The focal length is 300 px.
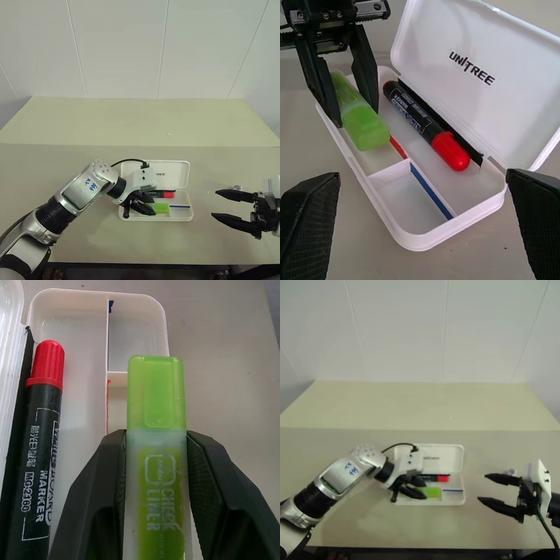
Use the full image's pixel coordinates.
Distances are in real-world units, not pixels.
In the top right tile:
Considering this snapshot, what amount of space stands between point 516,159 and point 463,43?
0.104m

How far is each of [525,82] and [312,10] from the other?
156mm

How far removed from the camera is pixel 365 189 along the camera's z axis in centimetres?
22.1

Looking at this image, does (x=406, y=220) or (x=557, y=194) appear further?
(x=406, y=220)

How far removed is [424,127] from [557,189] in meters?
0.182

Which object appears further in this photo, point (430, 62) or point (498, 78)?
point (430, 62)

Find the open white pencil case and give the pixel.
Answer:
[412,235]

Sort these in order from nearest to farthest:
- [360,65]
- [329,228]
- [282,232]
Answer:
[282,232]
[329,228]
[360,65]

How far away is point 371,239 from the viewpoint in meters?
0.198

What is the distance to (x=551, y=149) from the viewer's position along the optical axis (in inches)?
7.95

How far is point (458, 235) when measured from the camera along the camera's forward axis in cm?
20.1

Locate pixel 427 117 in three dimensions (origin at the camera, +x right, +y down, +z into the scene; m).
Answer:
(0.006, -0.020, 0.260)

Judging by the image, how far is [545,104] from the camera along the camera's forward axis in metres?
0.204

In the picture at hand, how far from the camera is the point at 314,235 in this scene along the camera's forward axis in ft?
0.235

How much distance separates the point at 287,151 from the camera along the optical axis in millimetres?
261

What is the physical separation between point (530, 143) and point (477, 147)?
0.048 m

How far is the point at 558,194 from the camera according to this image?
75 mm

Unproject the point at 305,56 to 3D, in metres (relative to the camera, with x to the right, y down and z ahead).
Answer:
(-0.086, -0.063, 0.221)
